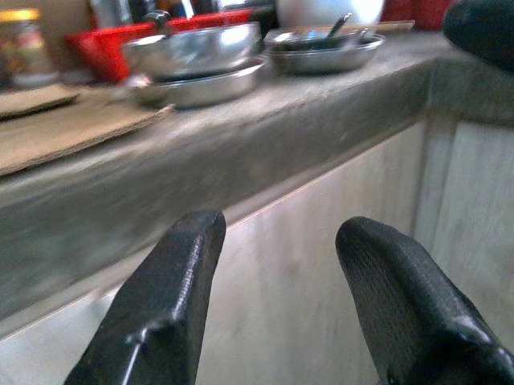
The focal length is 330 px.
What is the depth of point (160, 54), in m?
0.305
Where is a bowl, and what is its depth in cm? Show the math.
Pixel: (217, 50)
Opposite edges: (127, 63), (260, 45)
Size in the image = sqrt((260 - 127)^2 + (63 - 45)^2) = 134 px
Real size: about 13.9 cm
Depth = focal length * real size / size in the image = 330 * 13.9 / 134 = 34.2 cm
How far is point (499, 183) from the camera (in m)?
0.458
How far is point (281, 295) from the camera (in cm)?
39.4
